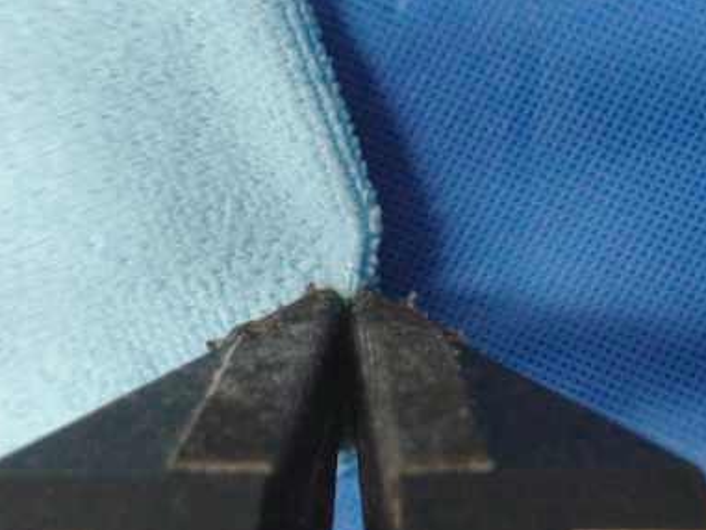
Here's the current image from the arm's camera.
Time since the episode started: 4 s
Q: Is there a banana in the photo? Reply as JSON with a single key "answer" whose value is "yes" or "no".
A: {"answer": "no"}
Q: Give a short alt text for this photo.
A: Gripper at edge of light blue cloth
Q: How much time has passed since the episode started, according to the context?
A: 4 seconds have passed since the episode started.
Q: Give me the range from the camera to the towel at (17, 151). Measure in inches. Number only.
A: 6.5
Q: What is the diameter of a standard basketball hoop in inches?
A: A standard basketball hoop is 18 inches in diameter.
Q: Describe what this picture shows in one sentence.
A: A dark, worn two-fingered gripper is closed at the edge of a fuzzy light blue cloth lying on a darker blue woven-looking surface.
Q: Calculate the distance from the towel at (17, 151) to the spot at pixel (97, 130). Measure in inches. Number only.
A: 0.4
